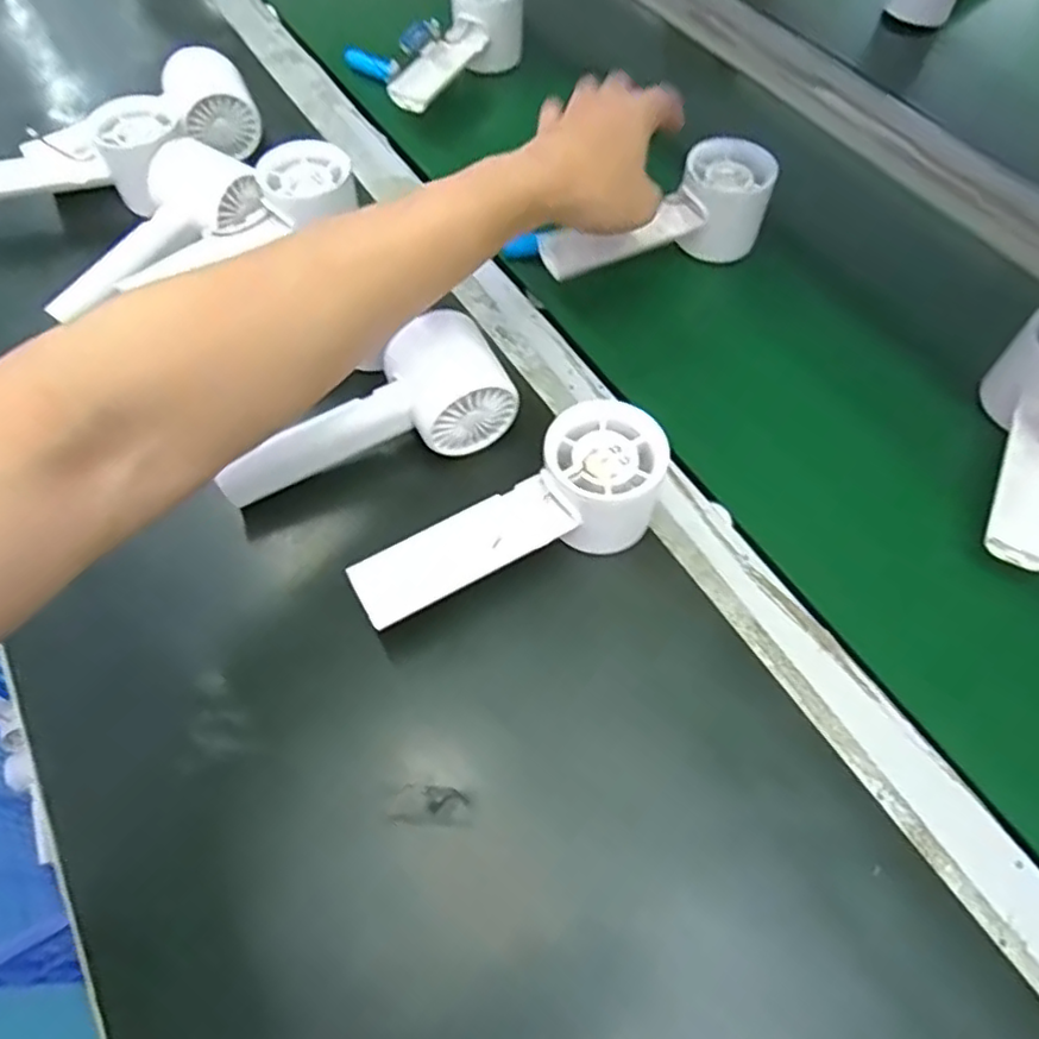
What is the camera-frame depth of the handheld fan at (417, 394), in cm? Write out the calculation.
Edges: (235, 507), (473, 320)
True span across the line of sight ≈ 15.9 cm
Span in pixels = √((473 - 235)² + (507 - 320)²) = 303 px
Focal length ≈ 730 px
Distance from the camera = focal length × true span / span in pixels = 730 × 15.9 / 303 = 38.3 cm
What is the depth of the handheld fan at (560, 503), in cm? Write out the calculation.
Edges: (378, 631), (660, 426)
True span across the line of sight ≈ 16.9 cm
Span in pixels = √((660 - 378)² + (631 - 426)²) = 349 px
Distance from the camera = focal length × true span / span in pixels = 730 × 16.9 / 349 = 35.3 cm
